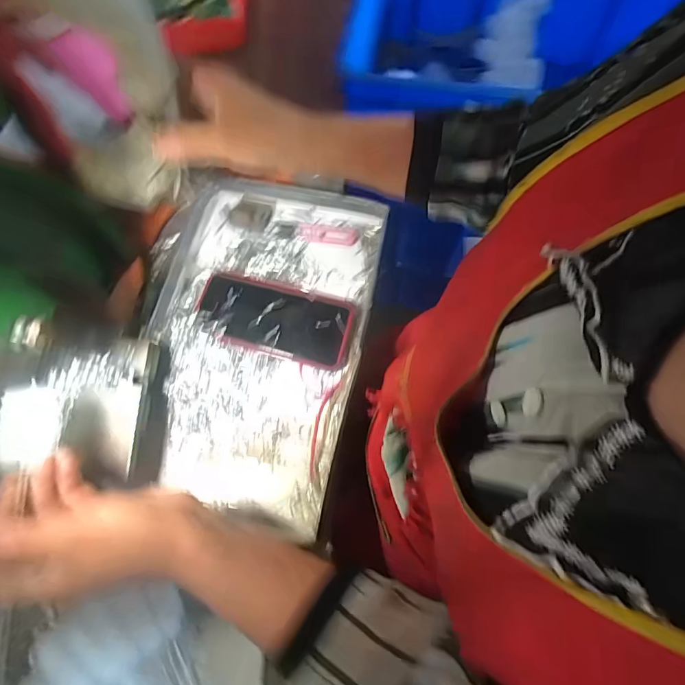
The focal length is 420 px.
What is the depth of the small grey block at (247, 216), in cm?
48.6
